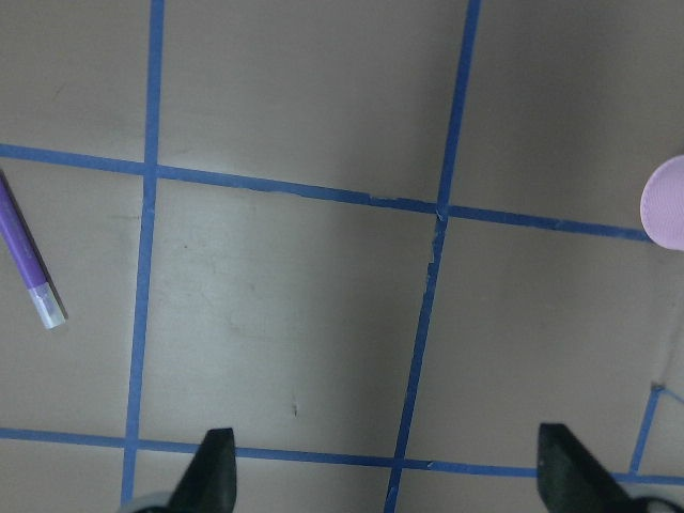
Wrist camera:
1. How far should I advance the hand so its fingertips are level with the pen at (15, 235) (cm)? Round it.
roughly 23 cm
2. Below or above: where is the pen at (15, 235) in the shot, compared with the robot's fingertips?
above
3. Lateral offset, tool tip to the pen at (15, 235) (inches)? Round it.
left by 11 in
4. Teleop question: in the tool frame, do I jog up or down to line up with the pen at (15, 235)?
up
